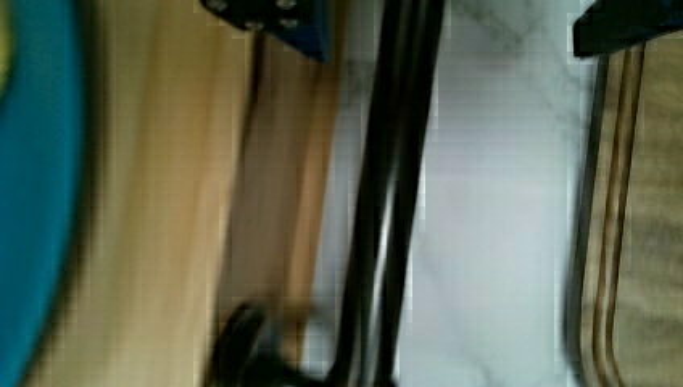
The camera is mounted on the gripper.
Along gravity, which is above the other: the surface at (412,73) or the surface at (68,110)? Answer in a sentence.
It's the surface at (68,110).
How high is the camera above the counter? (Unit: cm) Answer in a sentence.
It's 25.7 cm up.
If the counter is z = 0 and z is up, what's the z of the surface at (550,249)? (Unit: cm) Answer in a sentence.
It's 0.0 cm up.
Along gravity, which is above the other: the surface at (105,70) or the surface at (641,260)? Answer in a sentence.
It's the surface at (105,70).
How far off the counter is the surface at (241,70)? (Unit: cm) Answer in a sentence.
Its height is 12.8 cm.
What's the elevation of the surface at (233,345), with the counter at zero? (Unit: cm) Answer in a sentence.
Its height is 8.8 cm.
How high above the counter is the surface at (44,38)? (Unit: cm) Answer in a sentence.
Its height is 14.3 cm.
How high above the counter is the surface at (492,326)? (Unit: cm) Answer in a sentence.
Its height is 0.0 cm.
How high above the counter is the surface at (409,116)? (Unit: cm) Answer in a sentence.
It's 8.7 cm up.
